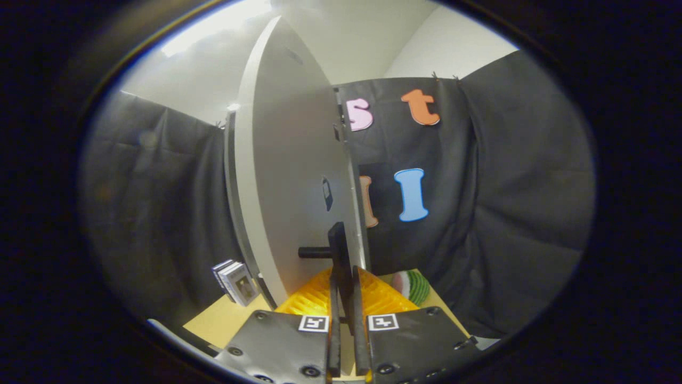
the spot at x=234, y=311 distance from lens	0.375 m
